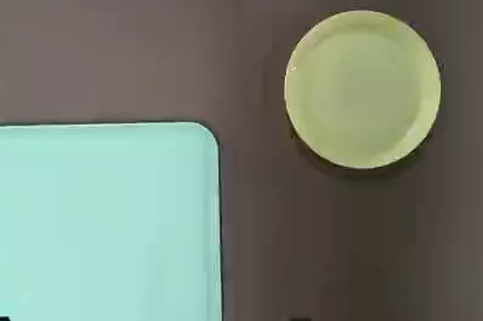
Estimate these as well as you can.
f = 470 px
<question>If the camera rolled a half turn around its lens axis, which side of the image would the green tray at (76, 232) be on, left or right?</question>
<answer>Right</answer>
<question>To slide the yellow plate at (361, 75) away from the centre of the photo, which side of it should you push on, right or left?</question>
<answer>Left</answer>
